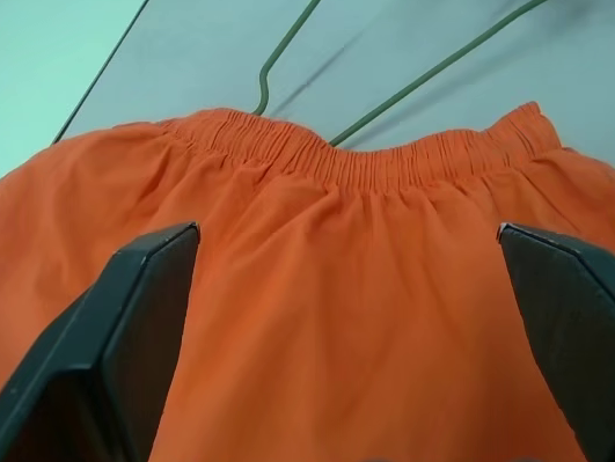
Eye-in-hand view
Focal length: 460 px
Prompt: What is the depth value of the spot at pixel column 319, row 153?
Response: Close to 223 mm.

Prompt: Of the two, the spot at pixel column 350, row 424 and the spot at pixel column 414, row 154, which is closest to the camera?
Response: That would be the spot at pixel column 350, row 424.

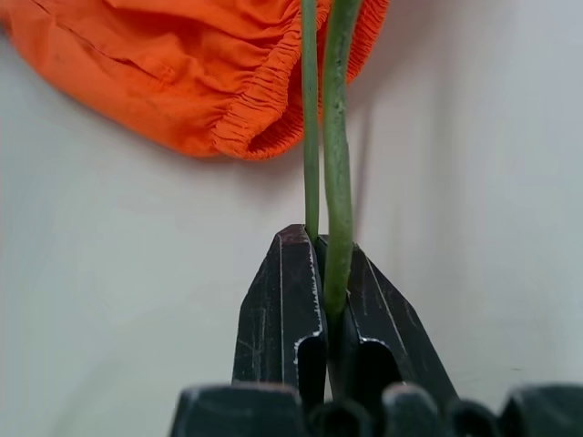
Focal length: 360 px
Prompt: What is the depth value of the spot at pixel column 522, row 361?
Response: Close to 114 mm.

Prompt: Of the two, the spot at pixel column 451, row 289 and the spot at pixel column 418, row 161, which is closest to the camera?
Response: That would be the spot at pixel column 451, row 289.

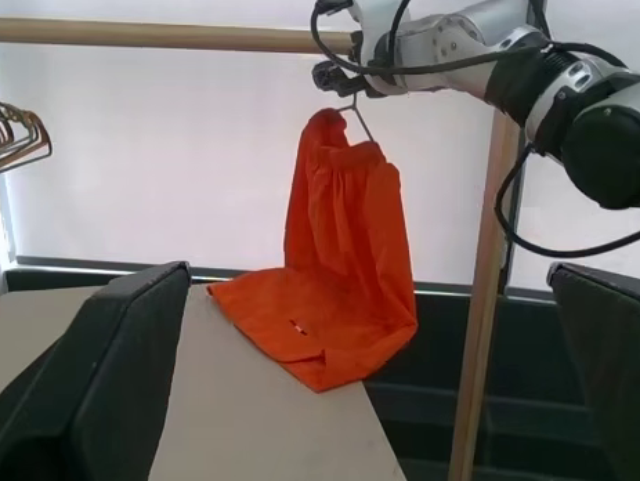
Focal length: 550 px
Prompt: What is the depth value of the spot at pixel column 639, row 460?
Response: Close to 79 mm.

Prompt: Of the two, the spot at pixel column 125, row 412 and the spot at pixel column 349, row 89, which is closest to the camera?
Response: That would be the spot at pixel column 125, row 412.

